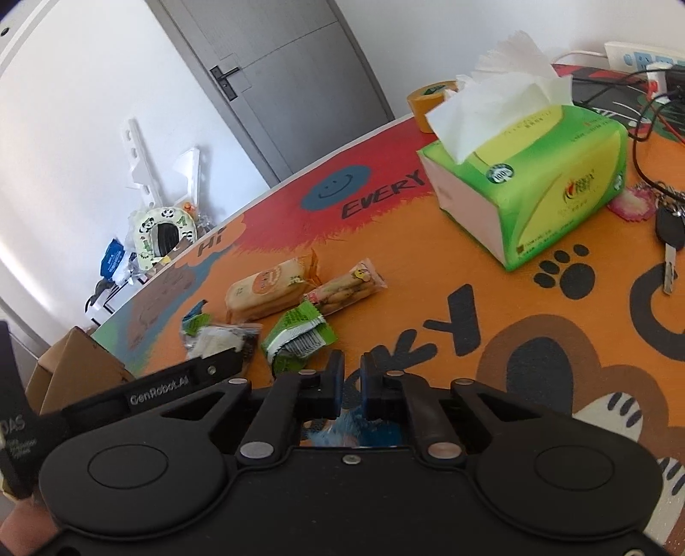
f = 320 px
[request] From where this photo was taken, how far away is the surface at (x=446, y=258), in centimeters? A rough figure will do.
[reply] 22
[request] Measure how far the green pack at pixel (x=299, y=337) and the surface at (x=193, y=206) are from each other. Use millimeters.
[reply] 1616
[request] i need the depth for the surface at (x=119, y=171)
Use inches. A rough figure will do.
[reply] 57
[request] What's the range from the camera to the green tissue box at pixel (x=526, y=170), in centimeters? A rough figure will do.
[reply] 14
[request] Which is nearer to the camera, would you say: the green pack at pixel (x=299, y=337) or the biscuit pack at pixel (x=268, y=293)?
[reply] green pack
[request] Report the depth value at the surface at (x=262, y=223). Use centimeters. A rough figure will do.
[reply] 40
